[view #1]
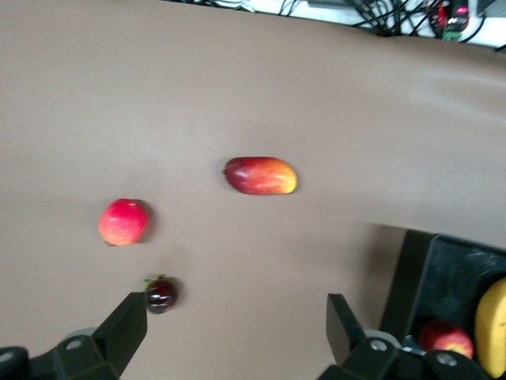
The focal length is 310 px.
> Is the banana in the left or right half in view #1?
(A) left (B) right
(B) right
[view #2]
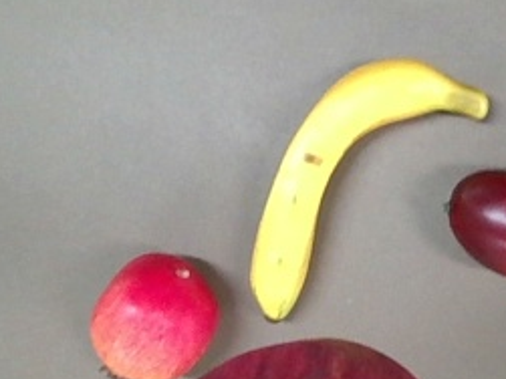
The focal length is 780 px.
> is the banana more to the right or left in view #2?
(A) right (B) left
(A) right
